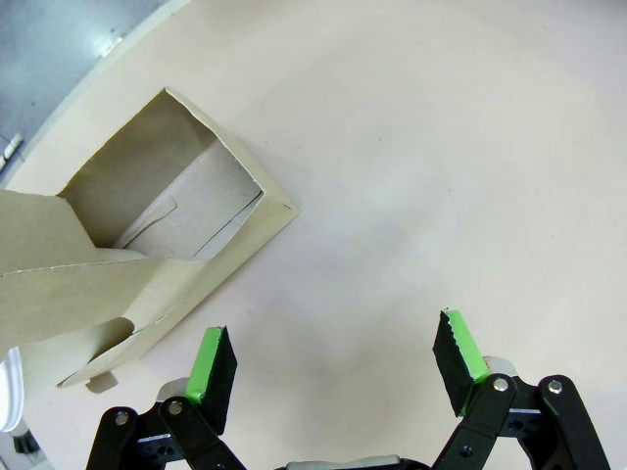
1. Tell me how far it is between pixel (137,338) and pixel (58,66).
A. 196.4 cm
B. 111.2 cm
A
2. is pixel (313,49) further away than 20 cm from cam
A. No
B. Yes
B
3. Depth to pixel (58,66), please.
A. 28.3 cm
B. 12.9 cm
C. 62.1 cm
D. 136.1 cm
D
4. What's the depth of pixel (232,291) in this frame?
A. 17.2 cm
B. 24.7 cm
B
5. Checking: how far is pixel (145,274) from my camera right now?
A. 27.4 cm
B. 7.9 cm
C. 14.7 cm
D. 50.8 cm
C
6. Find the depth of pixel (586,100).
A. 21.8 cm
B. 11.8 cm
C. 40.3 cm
A
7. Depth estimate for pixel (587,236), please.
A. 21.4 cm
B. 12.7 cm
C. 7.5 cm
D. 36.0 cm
A
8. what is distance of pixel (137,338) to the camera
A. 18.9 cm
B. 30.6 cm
A
